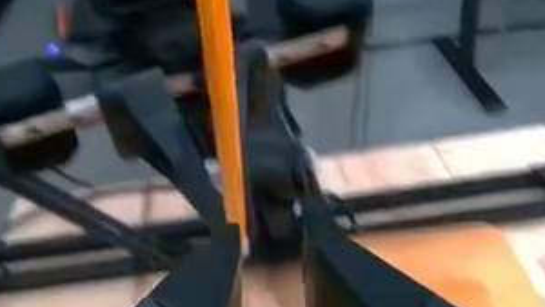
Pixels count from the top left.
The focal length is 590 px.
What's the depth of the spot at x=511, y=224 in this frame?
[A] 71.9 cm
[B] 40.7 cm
A
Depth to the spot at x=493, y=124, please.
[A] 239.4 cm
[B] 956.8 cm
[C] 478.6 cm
A
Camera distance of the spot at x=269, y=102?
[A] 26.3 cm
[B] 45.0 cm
A
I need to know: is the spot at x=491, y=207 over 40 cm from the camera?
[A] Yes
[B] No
A
